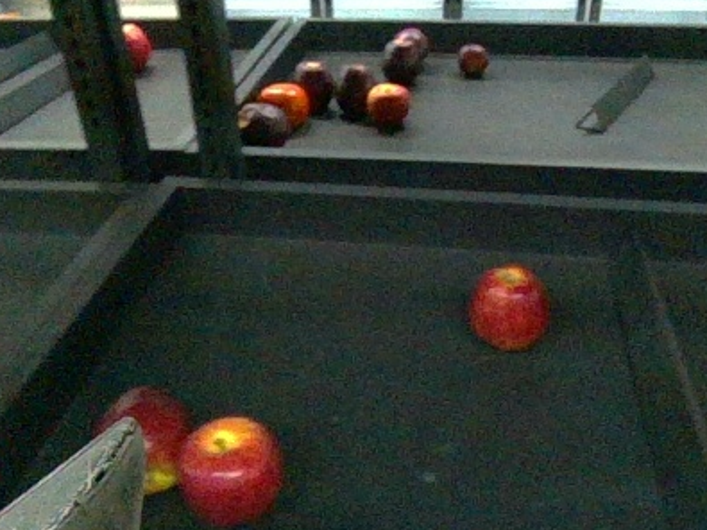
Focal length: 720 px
what depth is the dark post at 93,13 at
[inches] Answer in JSON. Answer: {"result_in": 34.1}
The spot at pixel 509,380 or the spot at pixel 444,471: which one is farther away from the camera? Answer in JSON. Answer: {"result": "spot at pixel 509,380"}
Where along the depth axis is the spot at pixel 215,169, counting from the camera? [inches] Answer in JSON. Answer: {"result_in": 38.7}
Given the spot at pixel 403,34 and the spot at pixel 511,502, return the one closer to the camera. Answer in JSON. Answer: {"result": "spot at pixel 511,502"}
How far is the spot at pixel 165,215 from where the picture was taken? [inches] Answer in JSON. Answer: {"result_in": 35.9}
the spot at pixel 228,131 further than 28 inches from cam
Answer in JSON. Answer: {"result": true}
